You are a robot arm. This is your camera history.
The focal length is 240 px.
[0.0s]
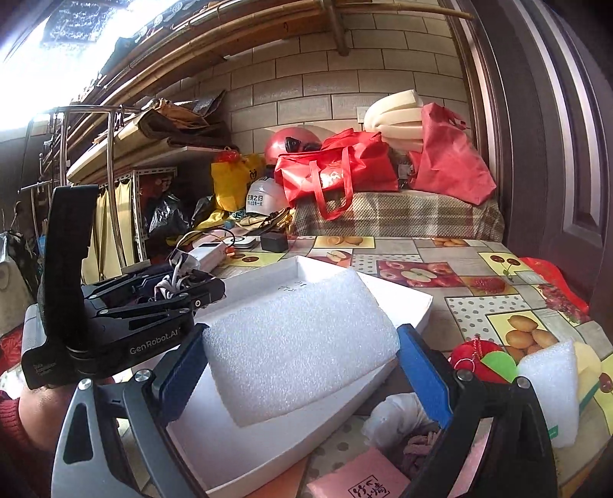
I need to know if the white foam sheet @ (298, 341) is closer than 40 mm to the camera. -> nope
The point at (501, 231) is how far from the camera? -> roughly 575 mm
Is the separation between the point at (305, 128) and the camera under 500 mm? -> nope
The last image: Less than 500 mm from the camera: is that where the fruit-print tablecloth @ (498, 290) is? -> yep
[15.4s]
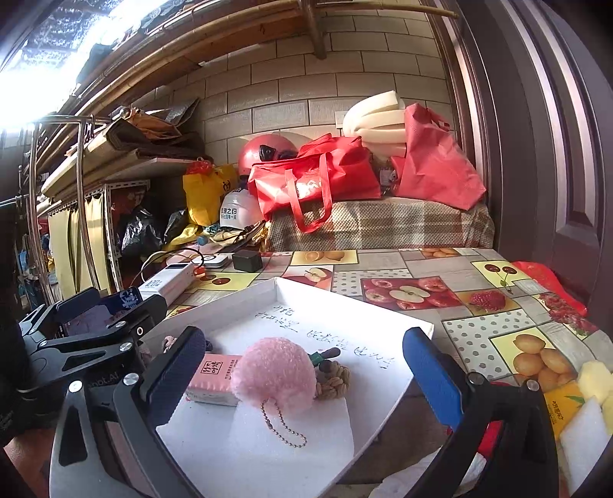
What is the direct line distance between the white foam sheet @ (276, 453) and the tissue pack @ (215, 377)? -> roughly 87 mm
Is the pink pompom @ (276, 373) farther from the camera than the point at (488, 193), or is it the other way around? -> the point at (488, 193)
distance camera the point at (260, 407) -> roughly 136 mm
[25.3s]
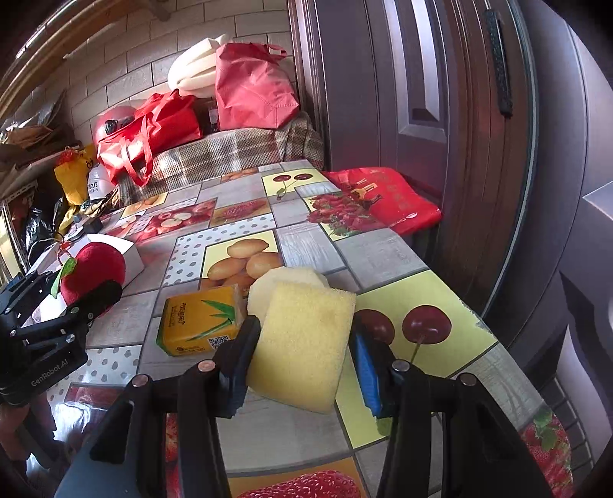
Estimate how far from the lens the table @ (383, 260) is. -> roughly 231 mm
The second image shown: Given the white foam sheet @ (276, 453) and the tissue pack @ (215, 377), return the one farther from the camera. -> the tissue pack
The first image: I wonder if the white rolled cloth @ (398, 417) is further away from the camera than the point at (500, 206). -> nope
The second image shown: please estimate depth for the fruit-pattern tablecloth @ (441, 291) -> roughly 356 mm
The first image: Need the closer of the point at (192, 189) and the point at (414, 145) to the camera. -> the point at (414, 145)
